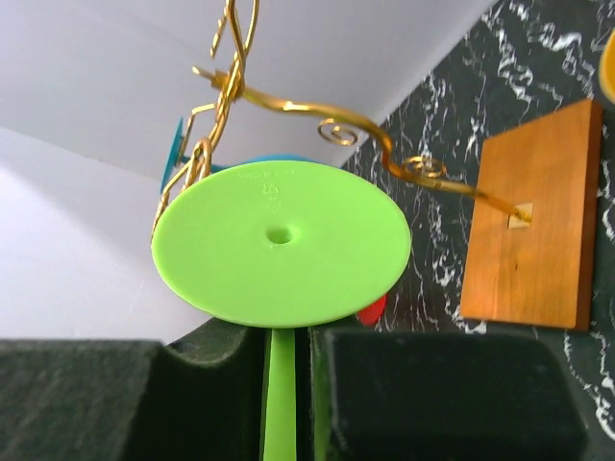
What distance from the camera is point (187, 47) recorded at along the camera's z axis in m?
0.699

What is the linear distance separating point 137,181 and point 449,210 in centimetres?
80.4

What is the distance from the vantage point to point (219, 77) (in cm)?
26.0

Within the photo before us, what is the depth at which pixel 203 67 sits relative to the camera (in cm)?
73.2

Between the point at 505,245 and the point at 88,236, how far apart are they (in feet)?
2.812

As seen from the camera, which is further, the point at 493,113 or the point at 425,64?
the point at 425,64

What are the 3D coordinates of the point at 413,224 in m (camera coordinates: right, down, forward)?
(0.155, -0.015, 0.554)

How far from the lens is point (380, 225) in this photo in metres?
0.114

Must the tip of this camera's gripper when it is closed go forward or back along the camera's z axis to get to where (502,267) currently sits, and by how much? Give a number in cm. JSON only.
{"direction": "forward", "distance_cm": 22.0}

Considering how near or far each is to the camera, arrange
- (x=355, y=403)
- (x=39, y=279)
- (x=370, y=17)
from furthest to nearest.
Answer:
(x=39, y=279)
(x=370, y=17)
(x=355, y=403)

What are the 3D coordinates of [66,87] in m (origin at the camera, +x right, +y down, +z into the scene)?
(-0.509, -0.308, 0.787)

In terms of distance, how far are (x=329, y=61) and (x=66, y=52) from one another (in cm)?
50.8

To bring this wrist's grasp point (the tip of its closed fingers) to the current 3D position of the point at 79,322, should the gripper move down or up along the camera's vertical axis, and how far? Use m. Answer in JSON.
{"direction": "down", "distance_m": 0.168}

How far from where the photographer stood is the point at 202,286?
95mm

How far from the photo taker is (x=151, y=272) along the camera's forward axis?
0.898 metres

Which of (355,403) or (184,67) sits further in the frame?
(184,67)

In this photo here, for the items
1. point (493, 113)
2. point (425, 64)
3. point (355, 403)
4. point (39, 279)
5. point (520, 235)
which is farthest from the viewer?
point (39, 279)

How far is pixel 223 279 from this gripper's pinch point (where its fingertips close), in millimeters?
54

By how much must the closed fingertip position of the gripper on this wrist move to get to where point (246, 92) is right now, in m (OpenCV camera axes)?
(-0.035, -0.115, 0.112)

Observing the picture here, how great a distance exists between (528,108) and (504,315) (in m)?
0.244

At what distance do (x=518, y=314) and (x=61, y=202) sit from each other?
94.1 centimetres

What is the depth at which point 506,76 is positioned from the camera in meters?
0.476

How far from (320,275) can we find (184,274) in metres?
0.035

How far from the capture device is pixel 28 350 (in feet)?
0.107

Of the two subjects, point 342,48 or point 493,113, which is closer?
point 493,113

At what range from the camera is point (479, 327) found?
0.396 meters

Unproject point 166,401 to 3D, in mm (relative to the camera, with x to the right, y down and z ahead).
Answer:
(-12, 14, 31)
